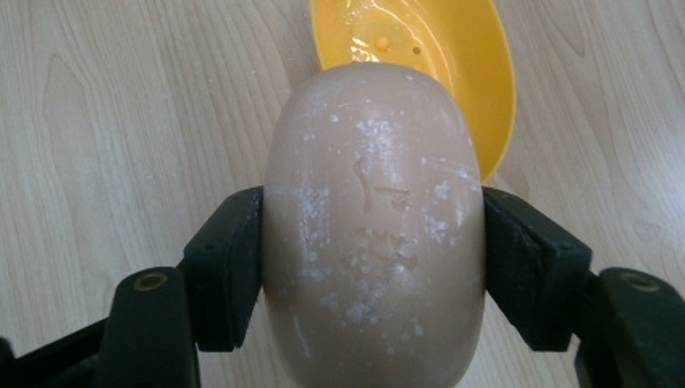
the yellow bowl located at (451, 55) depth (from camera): 16.5cm.
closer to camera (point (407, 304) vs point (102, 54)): Point (407, 304).
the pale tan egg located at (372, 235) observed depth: 6.9cm.
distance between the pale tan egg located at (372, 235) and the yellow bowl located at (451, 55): 12.9cm.
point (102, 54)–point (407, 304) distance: 21.5cm.
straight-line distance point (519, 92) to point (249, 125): 15.2cm.
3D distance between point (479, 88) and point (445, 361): 12.1cm.
